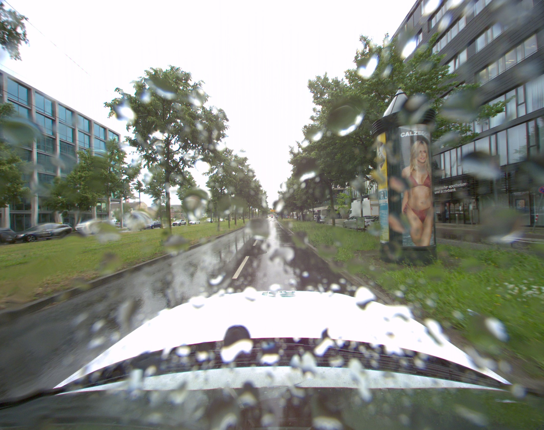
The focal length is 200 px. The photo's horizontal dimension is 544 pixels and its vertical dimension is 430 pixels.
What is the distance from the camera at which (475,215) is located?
1908 centimetres

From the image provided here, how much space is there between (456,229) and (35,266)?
2380 centimetres

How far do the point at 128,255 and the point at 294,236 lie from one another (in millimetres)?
14136

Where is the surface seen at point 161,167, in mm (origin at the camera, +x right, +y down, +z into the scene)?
(-5888, -2352, 10521)

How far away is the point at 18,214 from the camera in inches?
1317

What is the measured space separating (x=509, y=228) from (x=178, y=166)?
22.9 meters

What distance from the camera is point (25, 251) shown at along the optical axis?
1082cm

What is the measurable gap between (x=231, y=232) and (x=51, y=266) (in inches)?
541

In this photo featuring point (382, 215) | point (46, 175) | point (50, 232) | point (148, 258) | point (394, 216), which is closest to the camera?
point (394, 216)

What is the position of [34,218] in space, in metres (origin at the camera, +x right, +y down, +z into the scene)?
(-40.67, 0.70, 34.25)

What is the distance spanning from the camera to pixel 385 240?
634 cm

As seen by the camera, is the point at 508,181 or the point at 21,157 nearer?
the point at 508,181

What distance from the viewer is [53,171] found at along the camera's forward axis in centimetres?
3777

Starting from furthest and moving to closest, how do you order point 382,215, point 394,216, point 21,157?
1. point 21,157
2. point 382,215
3. point 394,216

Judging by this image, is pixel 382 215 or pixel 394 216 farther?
pixel 382 215

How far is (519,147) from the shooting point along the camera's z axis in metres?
16.2

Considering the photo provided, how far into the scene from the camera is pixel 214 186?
61.9ft

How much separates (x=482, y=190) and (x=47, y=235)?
136 feet

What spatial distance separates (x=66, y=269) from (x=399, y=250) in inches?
384

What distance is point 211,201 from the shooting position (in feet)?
194

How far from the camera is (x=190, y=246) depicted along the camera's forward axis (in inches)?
404

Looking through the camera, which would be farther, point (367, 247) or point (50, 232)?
point (50, 232)

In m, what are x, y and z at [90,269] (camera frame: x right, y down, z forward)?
(-4.99, 1.49, 5.49)
